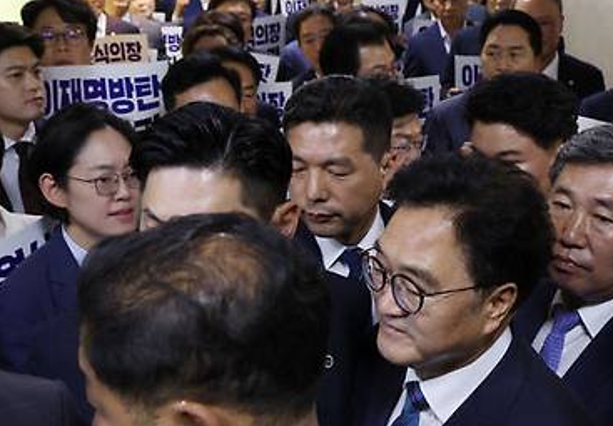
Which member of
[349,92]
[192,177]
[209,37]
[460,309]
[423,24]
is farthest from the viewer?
[423,24]

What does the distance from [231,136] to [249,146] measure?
0.15ft

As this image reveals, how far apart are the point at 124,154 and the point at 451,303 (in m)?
1.17

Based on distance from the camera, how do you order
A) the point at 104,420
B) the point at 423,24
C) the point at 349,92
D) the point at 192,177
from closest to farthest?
1. the point at 104,420
2. the point at 192,177
3. the point at 349,92
4. the point at 423,24

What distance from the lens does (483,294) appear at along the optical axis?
1.60 meters

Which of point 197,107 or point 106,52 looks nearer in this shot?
point 197,107

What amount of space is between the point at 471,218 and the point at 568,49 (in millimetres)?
5375

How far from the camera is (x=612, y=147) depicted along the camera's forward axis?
2.03 m

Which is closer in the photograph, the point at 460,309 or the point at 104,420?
the point at 104,420

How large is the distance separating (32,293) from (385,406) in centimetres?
94

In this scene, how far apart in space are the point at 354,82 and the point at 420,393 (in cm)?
116

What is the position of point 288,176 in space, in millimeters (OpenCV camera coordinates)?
(-42, -84, 1994)

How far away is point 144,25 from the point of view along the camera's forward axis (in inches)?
257

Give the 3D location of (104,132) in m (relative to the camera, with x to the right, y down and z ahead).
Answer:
(-0.56, -0.22, 2.41)

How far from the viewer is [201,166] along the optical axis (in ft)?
6.21

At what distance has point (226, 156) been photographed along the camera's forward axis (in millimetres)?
1897

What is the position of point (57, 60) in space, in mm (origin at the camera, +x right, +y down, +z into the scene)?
(-1212, -740, 4273)

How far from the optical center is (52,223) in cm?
259

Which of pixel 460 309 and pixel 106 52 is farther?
pixel 106 52

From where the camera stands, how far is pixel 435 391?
1.61m

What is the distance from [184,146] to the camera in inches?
74.4

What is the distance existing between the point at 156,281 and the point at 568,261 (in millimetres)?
1161

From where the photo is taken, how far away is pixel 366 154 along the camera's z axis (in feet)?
7.99
